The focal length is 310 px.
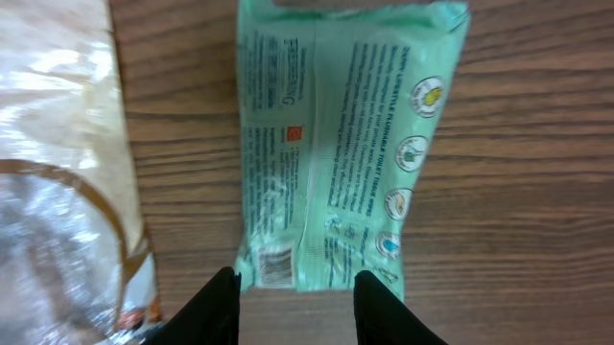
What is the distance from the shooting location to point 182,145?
137 millimetres

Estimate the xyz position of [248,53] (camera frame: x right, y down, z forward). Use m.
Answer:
(-0.017, -0.037, 0.098)

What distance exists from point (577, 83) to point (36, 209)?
222 mm

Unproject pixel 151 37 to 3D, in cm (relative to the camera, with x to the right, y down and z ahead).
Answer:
(-6.1, -5.3, 12.3)

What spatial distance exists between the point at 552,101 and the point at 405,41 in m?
0.079

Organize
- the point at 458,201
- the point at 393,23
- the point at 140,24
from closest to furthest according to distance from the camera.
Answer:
the point at 393,23, the point at 140,24, the point at 458,201

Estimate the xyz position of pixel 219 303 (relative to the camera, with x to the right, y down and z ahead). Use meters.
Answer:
(-0.019, 0.029, 0.069)

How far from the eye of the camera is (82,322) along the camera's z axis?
14.4 centimetres

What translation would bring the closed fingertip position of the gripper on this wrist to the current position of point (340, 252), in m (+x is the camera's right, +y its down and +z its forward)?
(0.015, -0.001, 0.034)

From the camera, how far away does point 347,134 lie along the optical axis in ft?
0.358

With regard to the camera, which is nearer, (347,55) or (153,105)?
(347,55)

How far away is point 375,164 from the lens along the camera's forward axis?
11.2 cm

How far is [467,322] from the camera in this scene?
165 millimetres

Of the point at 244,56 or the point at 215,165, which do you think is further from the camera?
the point at 215,165

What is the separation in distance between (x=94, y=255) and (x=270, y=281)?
0.081 metres

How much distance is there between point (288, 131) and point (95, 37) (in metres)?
0.085

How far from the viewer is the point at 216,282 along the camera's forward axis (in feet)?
0.259

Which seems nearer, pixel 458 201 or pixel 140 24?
pixel 140 24

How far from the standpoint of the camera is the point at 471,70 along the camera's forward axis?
0.402 ft

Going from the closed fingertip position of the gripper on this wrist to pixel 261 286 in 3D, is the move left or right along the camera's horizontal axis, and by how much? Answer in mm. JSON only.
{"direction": "left", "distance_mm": 18}

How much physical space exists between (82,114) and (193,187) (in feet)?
0.170

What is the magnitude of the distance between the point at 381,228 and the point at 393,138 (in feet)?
0.121

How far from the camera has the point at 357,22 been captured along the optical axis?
94mm

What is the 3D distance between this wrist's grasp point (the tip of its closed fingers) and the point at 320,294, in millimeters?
74

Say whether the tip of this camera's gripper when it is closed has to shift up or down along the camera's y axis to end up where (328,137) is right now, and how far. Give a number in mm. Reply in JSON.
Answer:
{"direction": "up", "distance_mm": 47}

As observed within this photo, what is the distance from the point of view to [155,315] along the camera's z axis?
16.7 cm

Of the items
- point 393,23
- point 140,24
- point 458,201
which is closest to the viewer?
point 393,23
